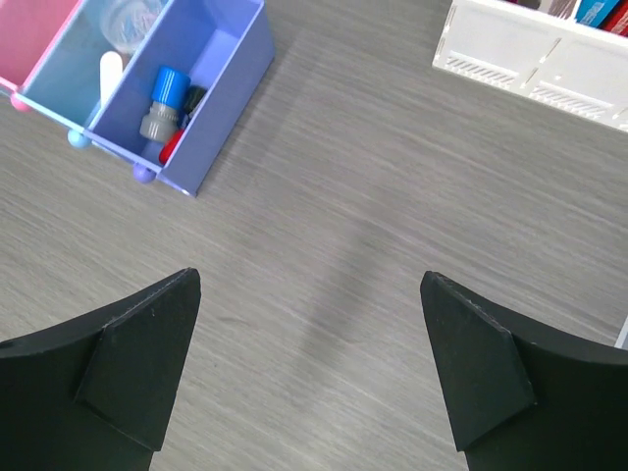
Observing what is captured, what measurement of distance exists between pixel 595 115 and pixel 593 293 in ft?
0.513

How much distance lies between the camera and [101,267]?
35.9 centimetres

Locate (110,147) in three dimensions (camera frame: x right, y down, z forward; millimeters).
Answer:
(-161, -69, 299)

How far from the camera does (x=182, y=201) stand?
364 mm

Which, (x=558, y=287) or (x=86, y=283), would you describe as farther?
(x=86, y=283)

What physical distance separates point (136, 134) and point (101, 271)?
0.432 ft

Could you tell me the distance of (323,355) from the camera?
1.073 feet

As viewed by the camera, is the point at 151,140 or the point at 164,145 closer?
the point at 164,145

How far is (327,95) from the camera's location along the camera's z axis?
371 millimetres

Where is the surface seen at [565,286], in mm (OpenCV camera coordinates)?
(211, 43, 320)

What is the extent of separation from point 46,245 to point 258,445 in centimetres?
27.4

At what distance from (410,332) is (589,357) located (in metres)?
0.265

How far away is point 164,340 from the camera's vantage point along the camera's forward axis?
118 millimetres

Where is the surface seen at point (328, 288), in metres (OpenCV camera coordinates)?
(0.011, 0.047, 0.337)

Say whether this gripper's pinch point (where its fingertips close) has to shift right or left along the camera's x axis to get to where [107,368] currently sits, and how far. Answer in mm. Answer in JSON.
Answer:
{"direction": "left", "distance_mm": 44}

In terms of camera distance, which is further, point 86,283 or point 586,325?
point 86,283

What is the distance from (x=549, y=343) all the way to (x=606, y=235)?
12.47 inches

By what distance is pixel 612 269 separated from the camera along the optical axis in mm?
319

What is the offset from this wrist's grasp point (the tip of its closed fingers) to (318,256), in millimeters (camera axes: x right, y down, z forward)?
(5, 1, 194)

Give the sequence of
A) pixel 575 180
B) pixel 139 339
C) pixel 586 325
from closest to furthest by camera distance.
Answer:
1. pixel 139 339
2. pixel 586 325
3. pixel 575 180

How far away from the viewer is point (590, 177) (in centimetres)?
33.5

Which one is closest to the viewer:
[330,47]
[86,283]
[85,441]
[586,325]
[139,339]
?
[85,441]

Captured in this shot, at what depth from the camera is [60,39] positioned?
0.324 m

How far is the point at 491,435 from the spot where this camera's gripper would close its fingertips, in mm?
79

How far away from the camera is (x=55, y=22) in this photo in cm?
37.8

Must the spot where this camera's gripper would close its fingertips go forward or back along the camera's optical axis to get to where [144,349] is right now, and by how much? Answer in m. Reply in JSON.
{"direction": "back", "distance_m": 0.045}

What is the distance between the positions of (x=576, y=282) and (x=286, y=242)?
25.0cm
